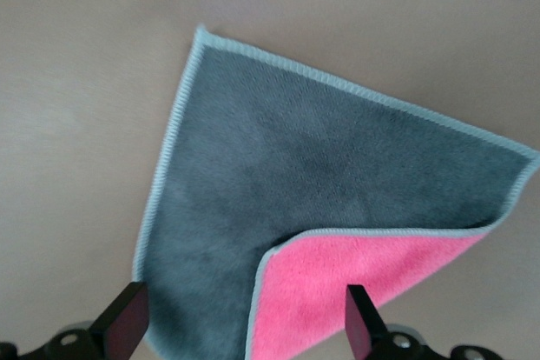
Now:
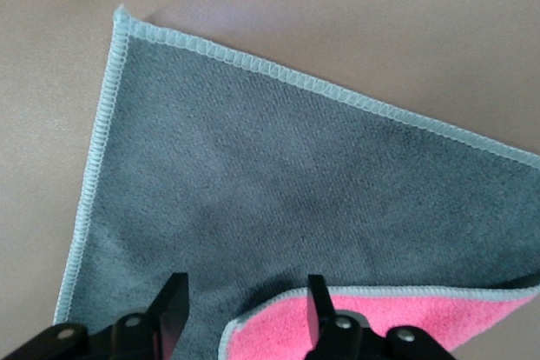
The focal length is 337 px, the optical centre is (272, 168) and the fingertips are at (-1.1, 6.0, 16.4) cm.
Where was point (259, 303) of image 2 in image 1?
[285, 242]
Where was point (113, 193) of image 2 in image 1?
[182, 157]
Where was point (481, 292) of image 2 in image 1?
[447, 231]
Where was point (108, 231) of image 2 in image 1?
[178, 186]
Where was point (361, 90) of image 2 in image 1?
[361, 83]
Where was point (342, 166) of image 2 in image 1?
[347, 138]
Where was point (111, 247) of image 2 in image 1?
[179, 198]
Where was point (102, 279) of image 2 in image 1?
[170, 223]
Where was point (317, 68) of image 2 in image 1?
[330, 66]
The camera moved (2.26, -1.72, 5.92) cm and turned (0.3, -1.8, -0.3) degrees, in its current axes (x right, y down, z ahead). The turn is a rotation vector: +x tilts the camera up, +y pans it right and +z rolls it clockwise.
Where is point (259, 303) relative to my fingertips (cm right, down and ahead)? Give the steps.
Same point in image 1: (285, 242)
Lens distortion: small
Corrected for the turn = (285, 242) rotated by (-0.3, 1.8, 0.3) degrees = (295, 244)
Disparity in y = 244 − 303 = -59 px
Pixels from centre = 244 − 168 = 76 px
Depth = (focal length × move down − pixels from centre × move ahead) / disparity = (337 × (-1.72) − 76 × 5.92) / (-59) = (-579.64 − 449.92) / (-59) = -1029.56 / (-59) = 17.5 cm
Right of the camera = (x − centre x) × depth / focal length = (259 − 272) × 17.5 / 337 = -0.7 cm
Down from the camera = (y − centre y) × depth / focal length = (303 − 168) × 17.5 / 337 = 7.0 cm
From the fingertips = (right, down, depth) − fingertips = (-0.7, 7.0, 17.5) − (-1.1, 6.0, 16.4) = (0.4, 1.0, 1.1) cm
Between the fingers? maybe
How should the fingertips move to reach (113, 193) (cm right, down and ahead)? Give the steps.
Same point in image 1: (182, 157)
Lens distortion: small
Corrected for the turn = (182, 157) rotated by (-0.3, 1.8, 0.3) degrees = (193, 158)
Disparity in x = 193 − 113 = 80 px
Pixels from centre = 193 − 272 = -79 px
Depth = (focal length × move right − pixels from centre × move ahead) / disparity = (337 × 2.26 − (-79) × 5.92) / 80 = (761.62 − (-467.68)) / 80 = 1229.3 / 80 = 15.4 cm
Right of the camera = (x − centre x) × depth / focal length = (113 − 272) × 15.4 / 337 = -7.3 cm
Down from the camera = (y − centre y) × depth / focal length = (193 − 168) × 15.4 / 337 = 1.1 cm
From the fingertips = (right, down, depth) − fingertips = (-7.3, 1.1, 15.4) − (-1.1, 6.0, 16.4) = (-6.2, -4.9, -1.0) cm
Between the fingers? no
